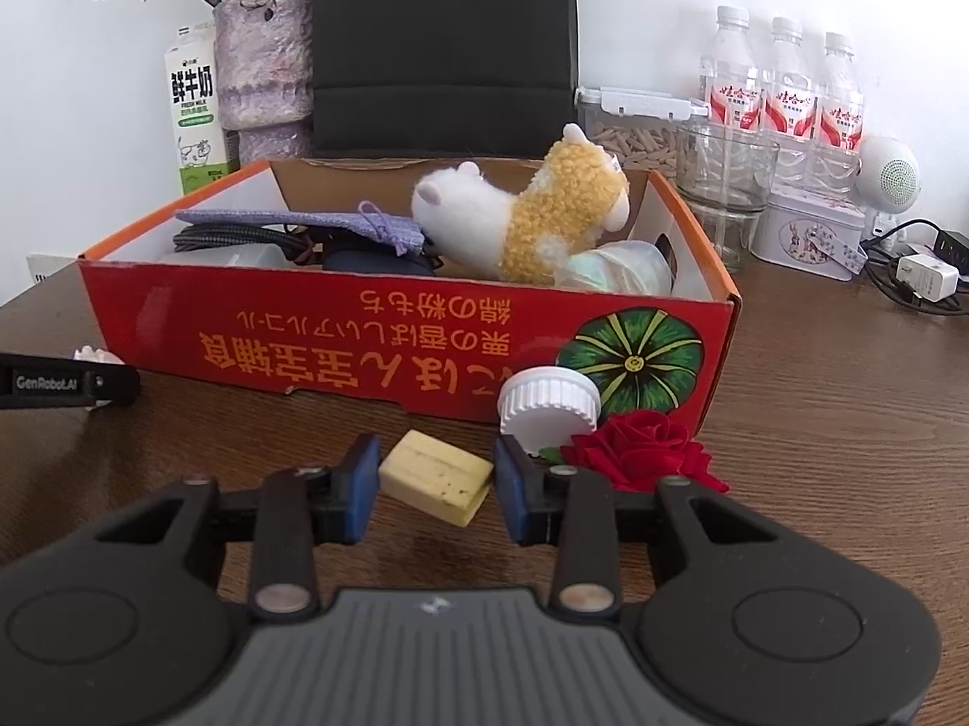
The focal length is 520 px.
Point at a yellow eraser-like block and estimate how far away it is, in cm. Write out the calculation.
Pixel: (435, 475)
Edge pixels: (420, 511), (450, 444)
Size in the image = sqrt((450 - 420)**2 + (511 - 444)**2) = 73 px
Real size ~ 2.1 cm
Depth = focal length * real size / size in the image = 520 * 2.1 / 73 = 15.0 cm
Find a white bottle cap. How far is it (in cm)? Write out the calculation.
Pixel: (547, 403)
Edge pixels: (499, 419), (599, 396)
Size in the image = sqrt((599 - 499)**2 + (419 - 396)**2) = 103 px
Real size ~ 3.9 cm
Depth = focal length * real size / size in the image = 520 * 3.9 / 103 = 19.7 cm
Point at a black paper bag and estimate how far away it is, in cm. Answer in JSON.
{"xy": [442, 18], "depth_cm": 40.4}
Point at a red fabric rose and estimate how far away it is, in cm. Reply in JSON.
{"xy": [641, 447], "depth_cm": 16.3}
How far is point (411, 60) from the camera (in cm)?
43.2
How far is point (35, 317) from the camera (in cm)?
34.3
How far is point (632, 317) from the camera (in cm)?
18.0
